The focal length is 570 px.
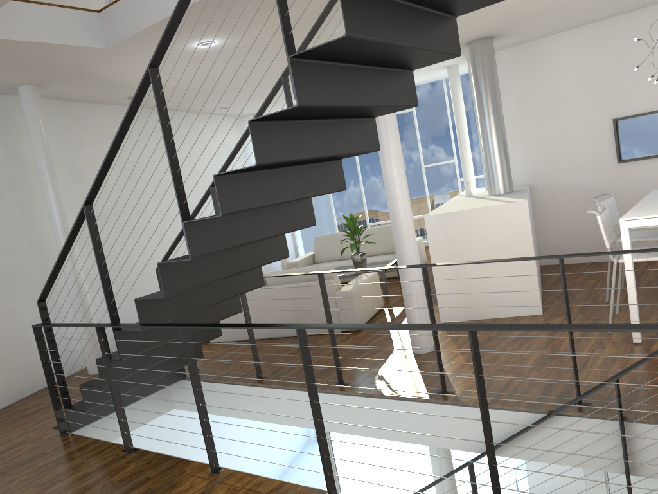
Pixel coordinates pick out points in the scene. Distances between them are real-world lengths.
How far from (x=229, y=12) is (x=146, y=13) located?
0.53 metres

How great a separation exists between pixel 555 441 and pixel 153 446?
428 centimetres

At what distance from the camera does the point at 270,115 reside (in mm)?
2087

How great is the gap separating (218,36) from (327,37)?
101 centimetres

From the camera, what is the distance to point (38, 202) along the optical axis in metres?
4.86

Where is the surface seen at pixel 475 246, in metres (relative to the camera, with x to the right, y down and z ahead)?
(1.09, -0.11, 4.24)

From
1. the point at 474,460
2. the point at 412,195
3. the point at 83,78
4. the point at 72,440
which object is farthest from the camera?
the point at 412,195

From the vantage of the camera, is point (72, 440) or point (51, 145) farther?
point (51, 145)

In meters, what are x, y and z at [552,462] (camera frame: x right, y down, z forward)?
(1.06, 0.95, 2.70)

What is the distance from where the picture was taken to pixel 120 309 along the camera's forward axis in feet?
18.4

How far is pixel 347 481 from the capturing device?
4700 mm

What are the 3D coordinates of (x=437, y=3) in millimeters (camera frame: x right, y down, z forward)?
(427, -1018, 2247)

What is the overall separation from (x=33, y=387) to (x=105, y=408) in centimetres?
128

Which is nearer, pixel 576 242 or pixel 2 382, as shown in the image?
pixel 2 382

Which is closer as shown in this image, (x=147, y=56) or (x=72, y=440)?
(x=72, y=440)

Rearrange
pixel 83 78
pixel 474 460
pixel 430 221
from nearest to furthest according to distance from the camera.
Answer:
pixel 474 460
pixel 430 221
pixel 83 78

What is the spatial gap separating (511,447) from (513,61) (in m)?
4.12

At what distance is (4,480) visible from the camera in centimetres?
300

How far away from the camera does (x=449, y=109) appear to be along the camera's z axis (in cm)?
838

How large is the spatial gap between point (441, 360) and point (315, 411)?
1.09 meters

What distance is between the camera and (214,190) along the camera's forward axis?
3611 millimetres

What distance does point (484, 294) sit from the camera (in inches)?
169

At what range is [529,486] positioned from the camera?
375cm
